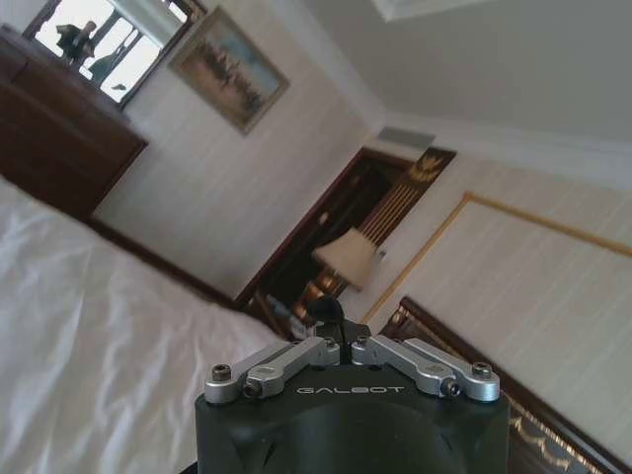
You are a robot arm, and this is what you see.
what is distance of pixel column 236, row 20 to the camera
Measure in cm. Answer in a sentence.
Pixel column 236, row 20 appears at a camera distance of 297.4 centimetres.
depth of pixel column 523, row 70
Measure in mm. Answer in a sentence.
In camera coordinates, pixel column 523, row 70 has a depth of 2043 millimetres.
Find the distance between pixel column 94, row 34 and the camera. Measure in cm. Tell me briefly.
The depth of pixel column 94, row 34 is 262.6 centimetres.
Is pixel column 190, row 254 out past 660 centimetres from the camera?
no
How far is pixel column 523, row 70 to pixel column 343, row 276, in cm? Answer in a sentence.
The actual distance between pixel column 523, row 70 and pixel column 343, row 276 is close to 154.8 centimetres.
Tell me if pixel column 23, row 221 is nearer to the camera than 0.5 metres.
no
